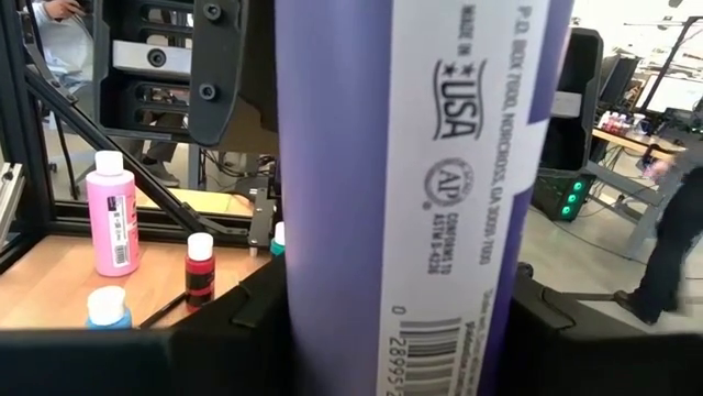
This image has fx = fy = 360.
Sliding the lilac bottle @ [419, 78] away from the white cap @ [105, 298]? Push it right or left, as the camera sees it?
Right.
From the camera's view, would pushing the lilac bottle @ [419, 78] on its right side make it slide toward the white cap @ [105, 298]?
Yes.
With fake shallow focus locked on the nearest part of the scene, which of the lilac bottle @ [419, 78] or the white cap @ [105, 298] would look crisper?
The lilac bottle.
If the lilac bottle @ [419, 78] were put where the white cap @ [105, 298] is and the white cap @ [105, 298] where the lilac bottle @ [419, 78] is, would the white cap @ [105, 298] be moving away from the camera?
No.
